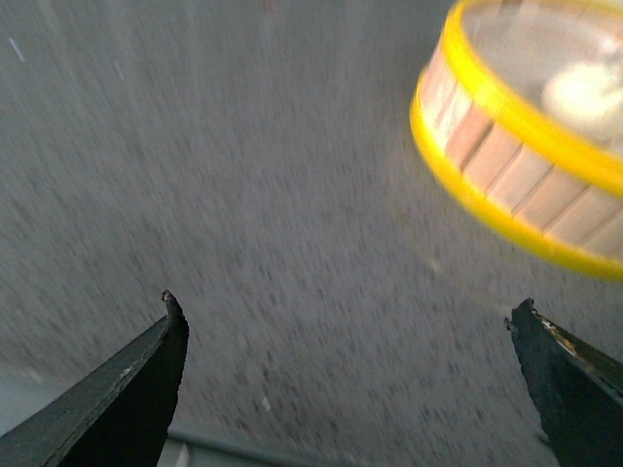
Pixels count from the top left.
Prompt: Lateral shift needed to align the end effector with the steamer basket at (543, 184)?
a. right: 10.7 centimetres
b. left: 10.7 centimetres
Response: a.

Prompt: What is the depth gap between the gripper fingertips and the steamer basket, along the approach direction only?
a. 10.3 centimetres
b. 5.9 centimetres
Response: a.

